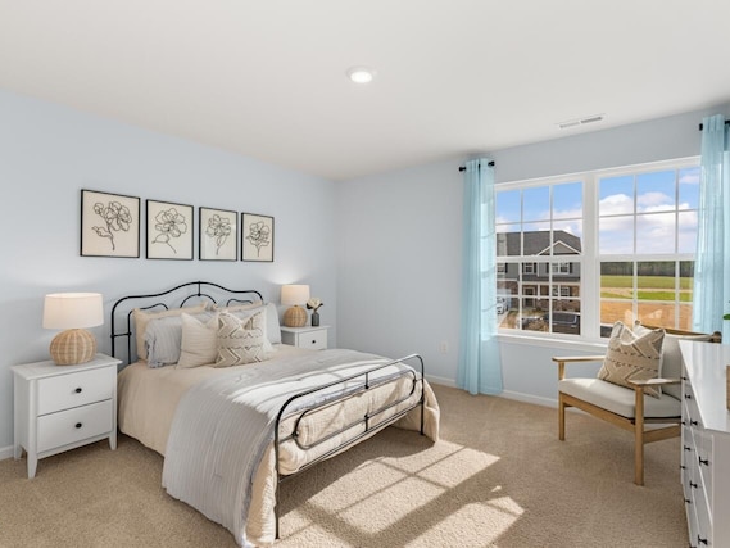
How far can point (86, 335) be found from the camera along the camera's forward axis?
2.86 m

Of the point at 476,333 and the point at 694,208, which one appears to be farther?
the point at 476,333

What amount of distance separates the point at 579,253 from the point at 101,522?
4.21 m

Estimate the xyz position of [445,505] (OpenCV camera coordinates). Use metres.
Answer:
(0.47, 1.33, 2.27)

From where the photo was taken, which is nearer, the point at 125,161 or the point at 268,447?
the point at 268,447

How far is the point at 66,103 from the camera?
3.00 meters

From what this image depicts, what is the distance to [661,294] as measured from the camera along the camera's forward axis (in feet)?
11.4

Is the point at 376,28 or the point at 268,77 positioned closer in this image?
the point at 376,28

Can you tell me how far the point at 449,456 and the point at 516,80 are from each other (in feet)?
8.74

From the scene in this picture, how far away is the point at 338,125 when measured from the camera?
345 cm

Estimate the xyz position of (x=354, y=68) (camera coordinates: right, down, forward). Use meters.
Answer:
(-0.06, -1.29, 2.48)

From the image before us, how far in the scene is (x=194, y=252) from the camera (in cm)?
394

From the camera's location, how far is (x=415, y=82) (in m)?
2.69

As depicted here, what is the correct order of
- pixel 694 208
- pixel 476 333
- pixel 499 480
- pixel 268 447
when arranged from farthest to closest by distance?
pixel 476 333, pixel 694 208, pixel 499 480, pixel 268 447

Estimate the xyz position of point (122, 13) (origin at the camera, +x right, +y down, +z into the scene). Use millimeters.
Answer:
(-1204, -1293, 1953)

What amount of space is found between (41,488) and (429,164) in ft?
14.5

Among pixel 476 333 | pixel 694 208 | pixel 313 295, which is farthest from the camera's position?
pixel 313 295

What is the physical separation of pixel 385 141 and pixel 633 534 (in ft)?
11.3

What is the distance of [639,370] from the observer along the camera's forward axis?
111 inches

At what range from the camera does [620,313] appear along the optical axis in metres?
3.66

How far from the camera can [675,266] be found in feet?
11.2

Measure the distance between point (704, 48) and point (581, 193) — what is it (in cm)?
165

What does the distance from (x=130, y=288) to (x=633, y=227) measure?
14.9 feet
